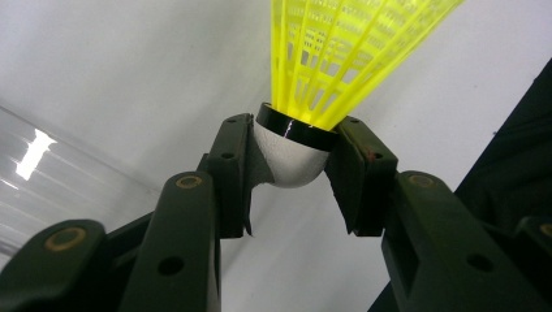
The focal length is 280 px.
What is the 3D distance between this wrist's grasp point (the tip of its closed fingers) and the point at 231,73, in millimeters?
52

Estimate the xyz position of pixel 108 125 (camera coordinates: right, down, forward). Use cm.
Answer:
(-7.9, -1.5, 13.2)

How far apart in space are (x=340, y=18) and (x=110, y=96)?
11.1 centimetres

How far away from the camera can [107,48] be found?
4.98 inches

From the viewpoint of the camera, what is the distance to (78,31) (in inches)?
4.87

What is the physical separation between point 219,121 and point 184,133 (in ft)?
0.059

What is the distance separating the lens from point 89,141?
0.431 feet

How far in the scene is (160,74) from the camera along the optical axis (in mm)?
131

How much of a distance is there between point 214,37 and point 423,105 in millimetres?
114

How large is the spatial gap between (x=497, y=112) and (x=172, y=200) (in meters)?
0.179

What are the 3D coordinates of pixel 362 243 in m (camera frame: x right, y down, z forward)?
(0.049, 0.050, 0.160)

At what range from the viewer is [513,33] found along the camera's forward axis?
153 millimetres

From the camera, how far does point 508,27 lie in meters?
0.152

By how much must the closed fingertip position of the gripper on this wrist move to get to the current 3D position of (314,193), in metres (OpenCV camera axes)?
(0.016, 0.024, 0.044)

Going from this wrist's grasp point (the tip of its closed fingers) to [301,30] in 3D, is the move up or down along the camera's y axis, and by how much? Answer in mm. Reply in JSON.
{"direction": "up", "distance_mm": 29}

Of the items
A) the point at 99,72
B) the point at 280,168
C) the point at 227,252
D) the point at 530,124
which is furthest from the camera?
the point at 530,124

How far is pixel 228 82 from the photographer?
136 millimetres

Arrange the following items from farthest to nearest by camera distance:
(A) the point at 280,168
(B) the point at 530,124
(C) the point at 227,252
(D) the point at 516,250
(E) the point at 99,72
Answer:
1. (B) the point at 530,124
2. (C) the point at 227,252
3. (E) the point at 99,72
4. (A) the point at 280,168
5. (D) the point at 516,250

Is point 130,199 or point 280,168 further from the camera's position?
point 130,199

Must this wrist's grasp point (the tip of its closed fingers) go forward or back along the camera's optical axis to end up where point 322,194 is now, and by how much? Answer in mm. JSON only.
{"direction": "forward", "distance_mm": 45}

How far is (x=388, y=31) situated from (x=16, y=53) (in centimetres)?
15.0

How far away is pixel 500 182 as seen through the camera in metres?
0.238

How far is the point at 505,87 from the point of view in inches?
6.18

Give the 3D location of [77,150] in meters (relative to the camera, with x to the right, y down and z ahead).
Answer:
(-0.093, -0.003, 0.131)

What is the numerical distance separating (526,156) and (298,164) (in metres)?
0.248
